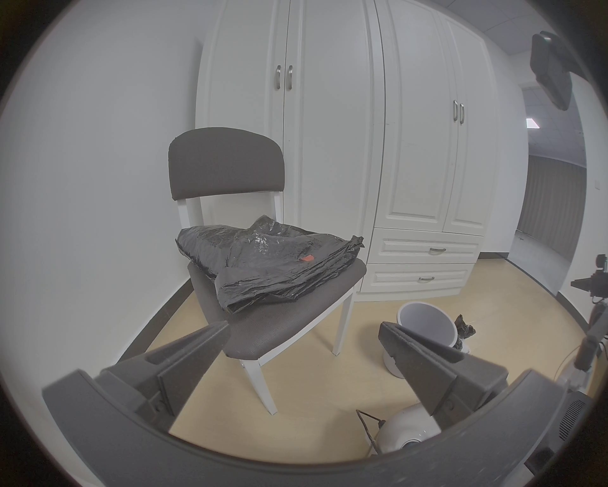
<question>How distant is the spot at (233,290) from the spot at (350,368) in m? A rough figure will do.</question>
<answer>Roughly 0.60 m in a straight line.</answer>
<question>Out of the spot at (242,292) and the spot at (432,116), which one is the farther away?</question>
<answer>It would be the spot at (432,116).</answer>
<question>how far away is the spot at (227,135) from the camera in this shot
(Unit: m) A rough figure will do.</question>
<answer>It's roughly 0.41 m from the lens.</answer>
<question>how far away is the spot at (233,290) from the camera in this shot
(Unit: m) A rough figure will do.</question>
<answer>Around 0.19 m.</answer>
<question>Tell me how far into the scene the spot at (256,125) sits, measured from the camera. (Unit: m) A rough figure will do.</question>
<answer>Close to 0.54 m.</answer>
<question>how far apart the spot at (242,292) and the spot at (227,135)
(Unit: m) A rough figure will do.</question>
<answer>About 0.47 m.</answer>
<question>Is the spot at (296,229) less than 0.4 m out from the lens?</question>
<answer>No.</answer>
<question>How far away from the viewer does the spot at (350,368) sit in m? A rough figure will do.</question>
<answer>Around 0.53 m.</answer>
